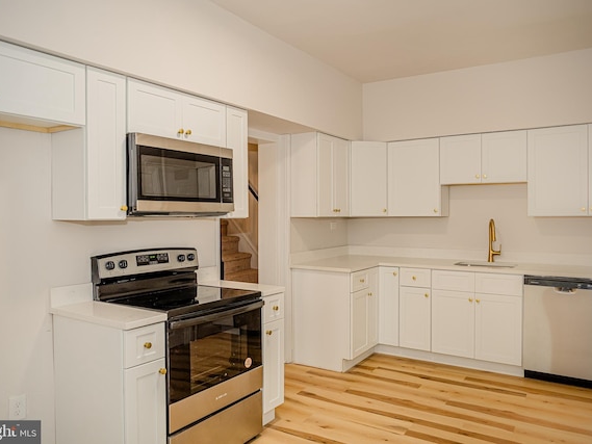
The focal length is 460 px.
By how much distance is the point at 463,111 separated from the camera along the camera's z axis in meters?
4.41

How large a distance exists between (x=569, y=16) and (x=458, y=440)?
296 cm

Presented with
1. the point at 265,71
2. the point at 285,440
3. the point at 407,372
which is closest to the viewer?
the point at 285,440

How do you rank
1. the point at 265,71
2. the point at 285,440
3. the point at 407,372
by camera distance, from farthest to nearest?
the point at 407,372 > the point at 265,71 > the point at 285,440

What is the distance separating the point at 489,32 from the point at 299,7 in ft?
5.05

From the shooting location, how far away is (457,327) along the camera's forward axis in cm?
412

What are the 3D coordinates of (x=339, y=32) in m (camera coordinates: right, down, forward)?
(0.33, -1.44, 3.50)

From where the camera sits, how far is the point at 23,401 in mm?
2322

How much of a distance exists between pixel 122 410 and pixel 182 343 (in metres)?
0.41

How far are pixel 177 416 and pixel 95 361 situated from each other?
0.49 m

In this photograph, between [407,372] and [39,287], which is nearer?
[39,287]

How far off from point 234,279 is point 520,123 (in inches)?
127

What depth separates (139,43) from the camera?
247 centimetres

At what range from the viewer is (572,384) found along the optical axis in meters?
3.67

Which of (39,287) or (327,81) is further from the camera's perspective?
(327,81)

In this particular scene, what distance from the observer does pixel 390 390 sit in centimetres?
364

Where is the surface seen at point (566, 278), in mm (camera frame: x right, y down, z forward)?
(2133, 443, 3616)

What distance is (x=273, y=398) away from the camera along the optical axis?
3069 millimetres

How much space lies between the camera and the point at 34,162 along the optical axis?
2376 mm

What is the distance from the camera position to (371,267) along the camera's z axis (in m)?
4.32

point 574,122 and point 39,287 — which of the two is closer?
point 39,287

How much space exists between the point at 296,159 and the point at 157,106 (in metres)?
1.84

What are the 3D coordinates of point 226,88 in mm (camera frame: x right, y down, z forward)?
(-457, -873, 3035)
